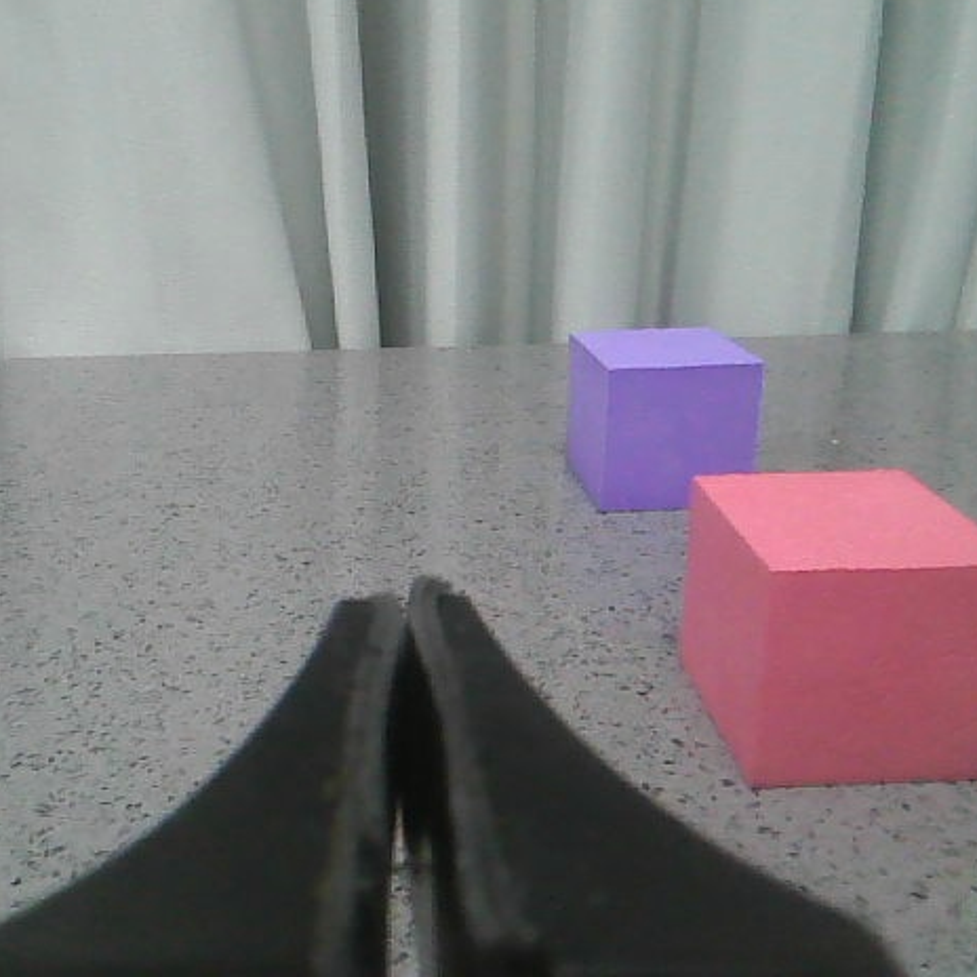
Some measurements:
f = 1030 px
Depth comparison between the purple cube at column 662, row 396 and the pink-red cube at column 849, row 639: which is farther?
Answer: purple cube
What does the purple cube at column 662, row 396 measure across, in cm? Just the number.
Answer: 7.8
